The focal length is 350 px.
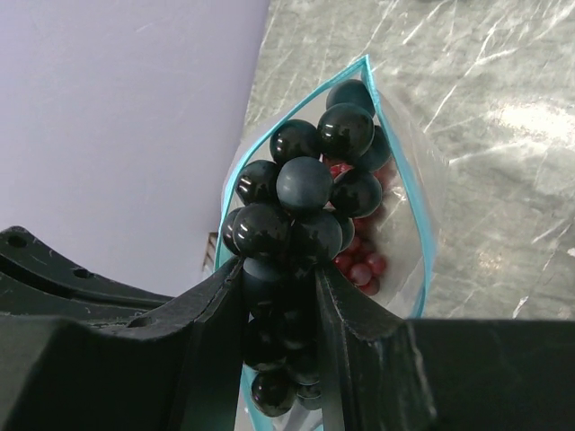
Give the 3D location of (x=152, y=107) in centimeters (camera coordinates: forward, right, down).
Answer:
(56.5, -22.9, -17.1)

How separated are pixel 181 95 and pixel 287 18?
0.208 metres

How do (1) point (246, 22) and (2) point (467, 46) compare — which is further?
(1) point (246, 22)

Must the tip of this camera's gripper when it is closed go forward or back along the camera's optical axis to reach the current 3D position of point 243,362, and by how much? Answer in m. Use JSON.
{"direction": "back", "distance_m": 0.028}

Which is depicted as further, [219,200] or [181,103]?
[219,200]

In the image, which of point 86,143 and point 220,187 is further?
point 220,187

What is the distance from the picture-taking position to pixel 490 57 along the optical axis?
266mm

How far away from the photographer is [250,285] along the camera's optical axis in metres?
0.114

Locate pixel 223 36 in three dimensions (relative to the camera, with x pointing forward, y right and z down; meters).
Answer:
(0.573, -0.116, -0.289)

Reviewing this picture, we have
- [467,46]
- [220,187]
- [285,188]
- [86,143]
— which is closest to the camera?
[285,188]

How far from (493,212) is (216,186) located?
51.5 centimetres

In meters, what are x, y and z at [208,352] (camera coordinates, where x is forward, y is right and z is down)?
(0.073, -0.018, 0.029)

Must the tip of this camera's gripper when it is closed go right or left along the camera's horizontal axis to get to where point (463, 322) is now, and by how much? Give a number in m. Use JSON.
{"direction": "right", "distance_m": 0.022}

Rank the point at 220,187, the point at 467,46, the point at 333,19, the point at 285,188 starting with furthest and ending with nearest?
the point at 220,187 → the point at 333,19 → the point at 467,46 → the point at 285,188

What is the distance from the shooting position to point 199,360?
0.218 ft

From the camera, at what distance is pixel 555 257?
8.98 inches

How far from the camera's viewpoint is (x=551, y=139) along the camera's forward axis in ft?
0.760

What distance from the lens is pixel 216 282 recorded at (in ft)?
0.339

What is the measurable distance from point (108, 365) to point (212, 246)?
2.280 ft

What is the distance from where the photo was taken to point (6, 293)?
14.3cm

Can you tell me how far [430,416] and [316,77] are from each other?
0.460m

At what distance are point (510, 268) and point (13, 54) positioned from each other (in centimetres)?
61.3

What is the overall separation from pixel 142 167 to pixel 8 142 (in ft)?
0.591

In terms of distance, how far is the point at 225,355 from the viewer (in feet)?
0.295

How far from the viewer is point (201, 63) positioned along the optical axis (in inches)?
22.58

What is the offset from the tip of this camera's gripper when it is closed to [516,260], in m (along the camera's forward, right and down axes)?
(0.099, 0.163, 0.015)

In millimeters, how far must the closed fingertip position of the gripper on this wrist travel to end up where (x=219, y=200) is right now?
564
